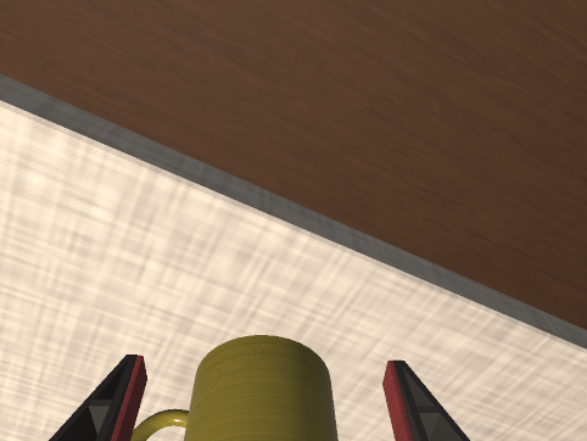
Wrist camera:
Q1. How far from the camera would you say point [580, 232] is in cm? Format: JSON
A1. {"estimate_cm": 126.9}

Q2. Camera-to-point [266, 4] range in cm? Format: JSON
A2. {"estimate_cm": 96.8}

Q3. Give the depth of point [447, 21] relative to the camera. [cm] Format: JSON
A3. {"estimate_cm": 99.9}

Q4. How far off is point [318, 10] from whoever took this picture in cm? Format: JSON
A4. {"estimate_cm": 97.8}

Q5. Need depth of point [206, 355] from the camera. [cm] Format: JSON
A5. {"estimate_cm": 29.0}

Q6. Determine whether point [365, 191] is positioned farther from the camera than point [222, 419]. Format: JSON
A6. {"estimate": true}

